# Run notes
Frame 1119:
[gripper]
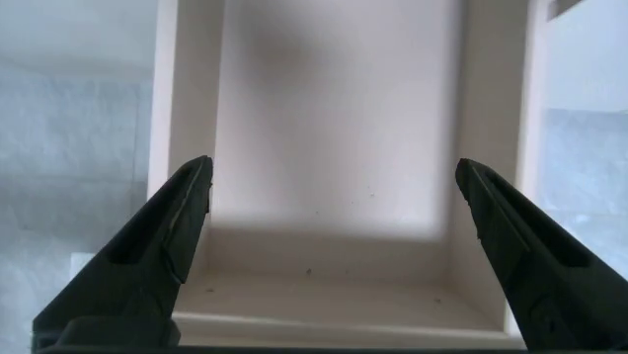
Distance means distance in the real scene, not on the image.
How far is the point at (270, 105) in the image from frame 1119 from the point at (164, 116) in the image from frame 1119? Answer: 135 mm
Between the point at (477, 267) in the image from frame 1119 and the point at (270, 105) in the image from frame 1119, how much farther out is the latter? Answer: 60 mm
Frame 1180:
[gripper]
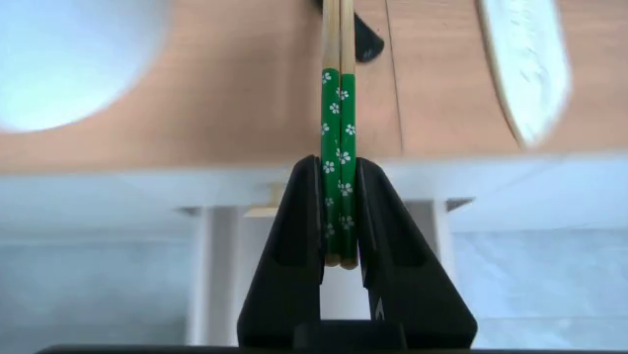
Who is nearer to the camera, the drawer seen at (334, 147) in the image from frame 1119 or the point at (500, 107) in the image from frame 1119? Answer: the point at (500, 107) in the image from frame 1119
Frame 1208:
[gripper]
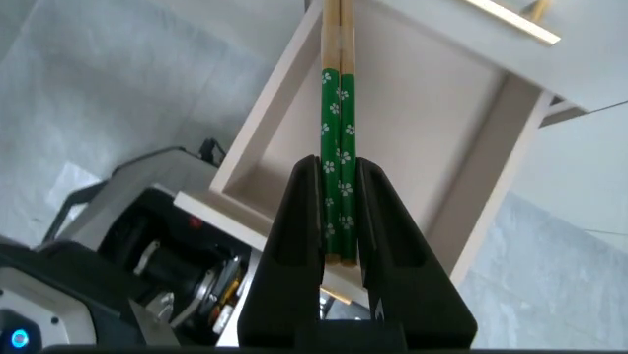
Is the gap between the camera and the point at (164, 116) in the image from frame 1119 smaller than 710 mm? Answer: yes
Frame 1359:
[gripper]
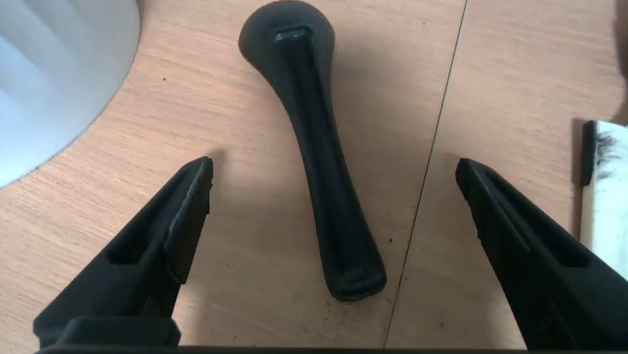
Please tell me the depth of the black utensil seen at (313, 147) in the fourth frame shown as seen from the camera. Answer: 126 mm
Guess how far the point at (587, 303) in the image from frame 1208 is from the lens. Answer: 926 mm
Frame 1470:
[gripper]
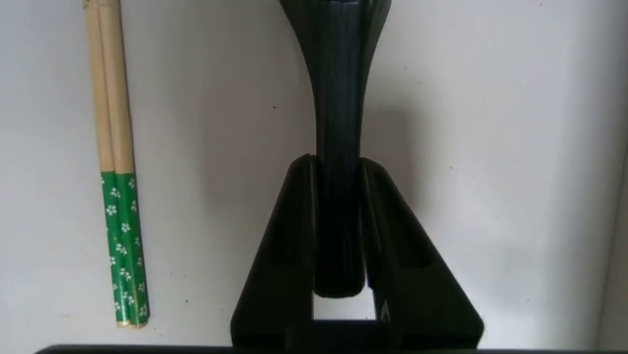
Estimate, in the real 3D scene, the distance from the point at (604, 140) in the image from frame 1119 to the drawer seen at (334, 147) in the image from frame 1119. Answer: 777 mm
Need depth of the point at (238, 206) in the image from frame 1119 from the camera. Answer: 420 mm
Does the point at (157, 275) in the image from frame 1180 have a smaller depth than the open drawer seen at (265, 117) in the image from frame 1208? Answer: no
